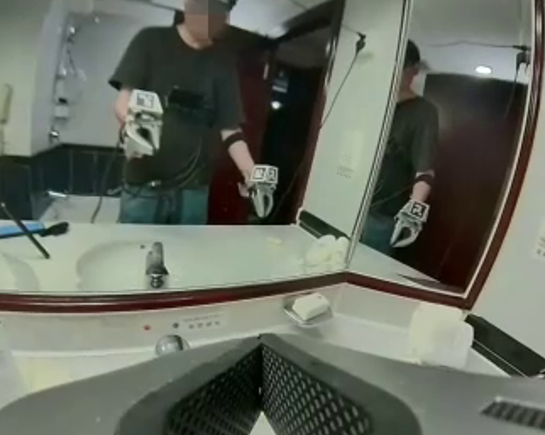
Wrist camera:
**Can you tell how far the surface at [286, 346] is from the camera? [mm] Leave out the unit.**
100

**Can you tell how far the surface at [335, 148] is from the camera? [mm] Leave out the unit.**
1062

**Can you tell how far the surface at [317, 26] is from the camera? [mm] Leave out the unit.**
1135

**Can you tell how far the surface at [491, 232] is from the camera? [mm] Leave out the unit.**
553

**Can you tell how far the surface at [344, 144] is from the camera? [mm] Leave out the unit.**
1017

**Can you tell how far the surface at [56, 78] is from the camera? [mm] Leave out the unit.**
1370

